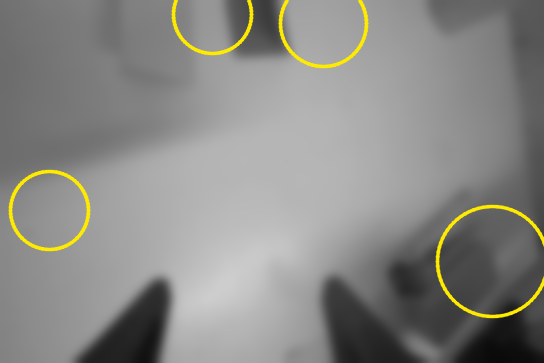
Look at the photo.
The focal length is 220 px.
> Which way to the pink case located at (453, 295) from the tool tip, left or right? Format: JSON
{"result": "right"}
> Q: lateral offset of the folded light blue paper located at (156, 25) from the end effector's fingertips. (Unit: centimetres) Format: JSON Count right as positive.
{"right_cm": -6.9}
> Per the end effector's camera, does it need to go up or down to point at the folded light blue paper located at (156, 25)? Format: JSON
{"result": "up"}
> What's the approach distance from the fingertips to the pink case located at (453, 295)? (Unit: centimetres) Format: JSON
{"result_cm": 12.8}
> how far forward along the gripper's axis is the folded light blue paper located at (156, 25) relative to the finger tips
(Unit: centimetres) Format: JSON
{"result_cm": 13.0}
